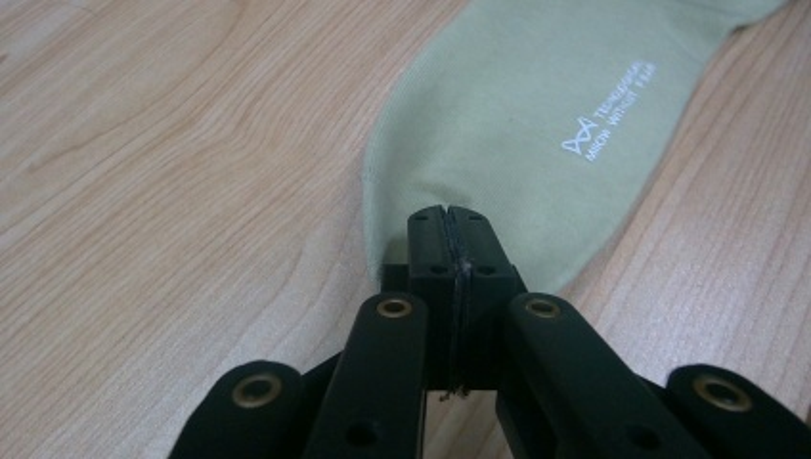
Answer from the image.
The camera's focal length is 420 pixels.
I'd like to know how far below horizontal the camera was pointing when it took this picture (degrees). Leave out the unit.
65
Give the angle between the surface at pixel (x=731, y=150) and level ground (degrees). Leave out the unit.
0
